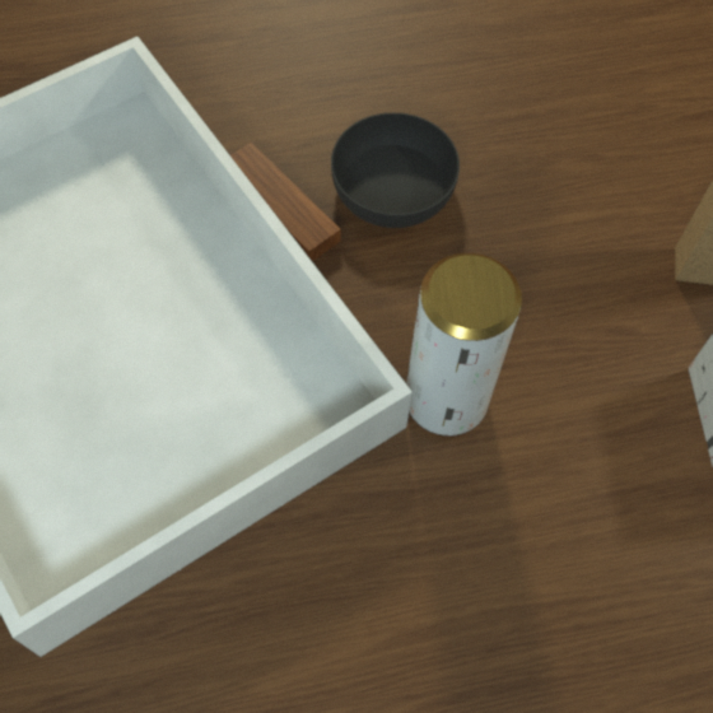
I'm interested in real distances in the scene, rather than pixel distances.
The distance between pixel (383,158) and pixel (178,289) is 18.1cm.
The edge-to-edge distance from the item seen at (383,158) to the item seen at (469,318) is 10.0cm.
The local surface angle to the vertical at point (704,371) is 0°.
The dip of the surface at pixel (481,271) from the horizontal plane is 0°.
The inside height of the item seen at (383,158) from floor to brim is 2.5cm.
